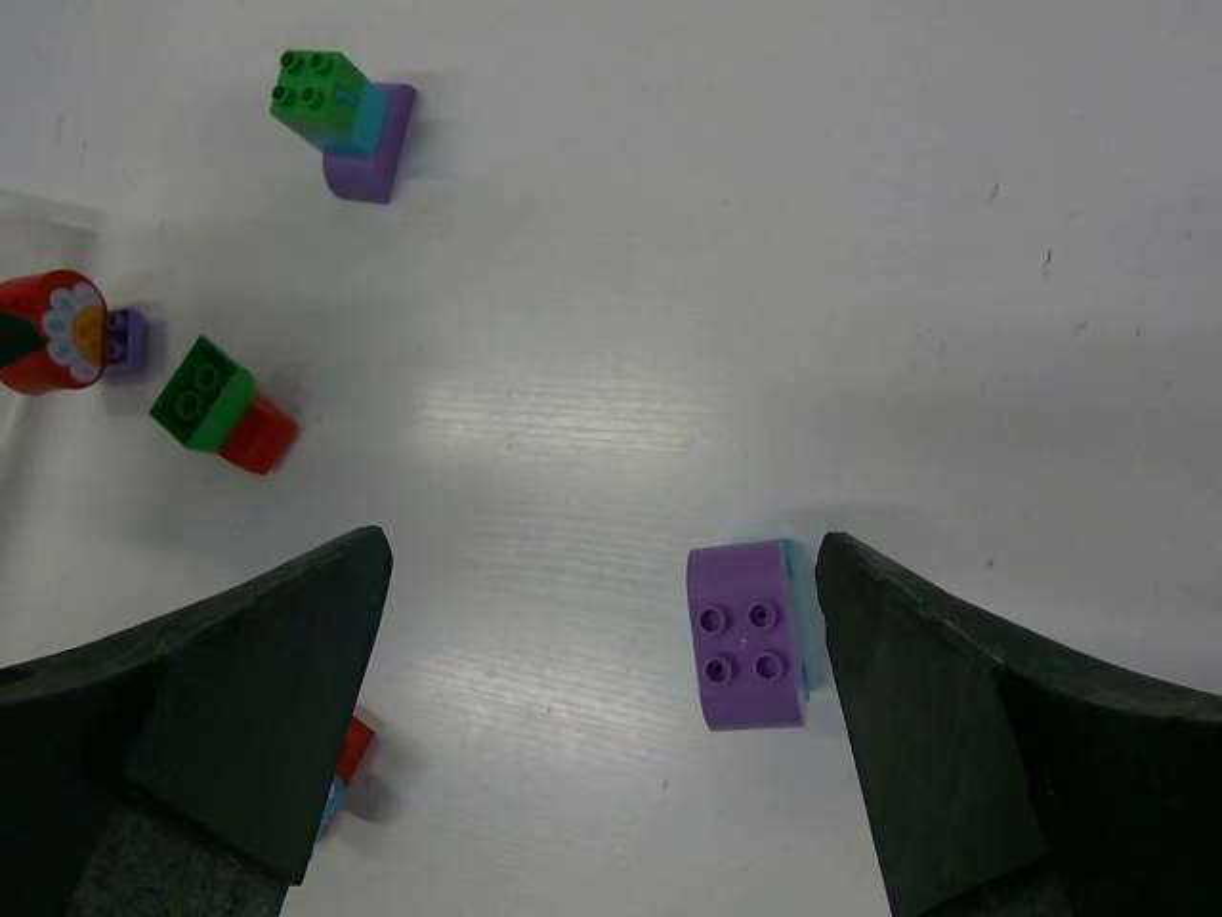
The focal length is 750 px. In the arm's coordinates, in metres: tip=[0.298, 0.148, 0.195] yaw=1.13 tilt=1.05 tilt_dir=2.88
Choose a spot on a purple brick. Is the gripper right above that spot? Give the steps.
Purple brick: at (745, 597)
Spot straight below the gripper: (710, 555)
Error right in the picture ≈ 0.012 m
Error up in the picture ≈ -0.014 m
Picture right, in the arm's axes = (cos(yaw), sin(yaw)) = (cos(1.13), sin(1.13)) = (0.427, 0.904)
Picture up, in the arm's axes = (-sin(yaw), cos(yaw)) = (-0.904, 0.427)
Move = error right * picture right + error up * picture up = 0.012 * (0.427, 0.904) + (-0.014) * (-0.904, 0.427) = (0.018, 0.005) m
Goal = tip + move = (0.298, 0.148) + (0.018, 0.005) = (0.316, 0.153) m
Length of the move = sqrt(0.018^2 + 0.005^2) = 0.019 m
Lined up (within 0.02 m)? 0.019 < 0.02, so yes
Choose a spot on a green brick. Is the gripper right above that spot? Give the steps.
Green brick: at (205, 396)
Spot straight below the gripper: (710, 555)
Error right in the picture ≈ -0.251 m
Error up in the picture ≈ 0.077 m
Picture right, in the arm's axes = (cos(yaw), sin(yaw)) = (cos(1.13), sin(1.13)) = (0.427, 0.904)
Picture up, in the arm's axes = (-sin(yaw), cos(yaw)) = (-0.904, 0.427)
Move = error right * picture right + error up * picture up = -0.251 * (0.427, 0.904) + 0.077 * (-0.904, 0.427) = (-0.177, -0.194) m
Goal = tip + move = (0.298, 0.148) + (-0.177, -0.194) = (0.121, -0.046) m
Length of the move = sqrt((-0.177)^2 + (-0.194)^2) = 0.263 m
Lined up (within 0.02 m)? 0.263 >= 0.02, so no
